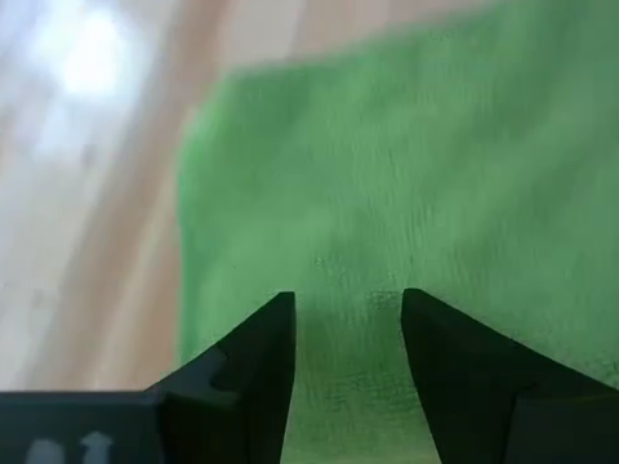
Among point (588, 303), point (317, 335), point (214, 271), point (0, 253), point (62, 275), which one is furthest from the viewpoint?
point (0, 253)

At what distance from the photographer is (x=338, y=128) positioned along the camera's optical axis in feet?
0.510

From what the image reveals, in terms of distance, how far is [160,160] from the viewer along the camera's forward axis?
19.5 centimetres

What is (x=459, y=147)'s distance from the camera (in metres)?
0.135

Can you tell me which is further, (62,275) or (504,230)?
(62,275)

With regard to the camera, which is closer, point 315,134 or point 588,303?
point 588,303

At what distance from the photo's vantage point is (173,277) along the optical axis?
166mm

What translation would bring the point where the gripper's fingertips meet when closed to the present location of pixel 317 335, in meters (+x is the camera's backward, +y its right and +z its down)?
(-0.021, -0.007, 0.012)

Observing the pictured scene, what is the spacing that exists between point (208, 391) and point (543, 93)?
13.2 centimetres

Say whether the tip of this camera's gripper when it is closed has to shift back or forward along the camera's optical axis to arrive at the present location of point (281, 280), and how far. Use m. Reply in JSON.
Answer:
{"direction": "forward", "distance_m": 0.034}

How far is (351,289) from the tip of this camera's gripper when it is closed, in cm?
2.3

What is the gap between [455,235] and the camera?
12.6cm

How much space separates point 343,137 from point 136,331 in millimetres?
110

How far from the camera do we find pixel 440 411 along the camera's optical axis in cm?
8.2

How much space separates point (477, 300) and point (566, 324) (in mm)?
22

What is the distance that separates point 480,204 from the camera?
126 millimetres

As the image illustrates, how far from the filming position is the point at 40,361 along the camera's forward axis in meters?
0.176

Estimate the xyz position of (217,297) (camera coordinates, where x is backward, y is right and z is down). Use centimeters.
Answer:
(-15.1, -3.3, 2.4)

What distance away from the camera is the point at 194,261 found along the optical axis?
0.161m

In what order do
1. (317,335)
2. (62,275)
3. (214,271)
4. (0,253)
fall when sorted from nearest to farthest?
(317,335) → (214,271) → (62,275) → (0,253)

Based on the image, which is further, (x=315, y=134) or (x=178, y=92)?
(x=178, y=92)

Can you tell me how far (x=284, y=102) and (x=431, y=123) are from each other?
0.060 metres

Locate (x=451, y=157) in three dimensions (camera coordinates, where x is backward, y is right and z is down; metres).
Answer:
(-0.135, 0.046, -0.024)

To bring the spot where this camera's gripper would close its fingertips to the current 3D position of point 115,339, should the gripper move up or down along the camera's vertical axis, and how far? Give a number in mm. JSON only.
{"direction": "down", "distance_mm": 23}

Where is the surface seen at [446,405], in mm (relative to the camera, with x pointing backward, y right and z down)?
(-78, 26, 33)

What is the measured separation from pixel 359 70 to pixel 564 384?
0.133m

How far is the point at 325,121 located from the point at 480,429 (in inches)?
4.72
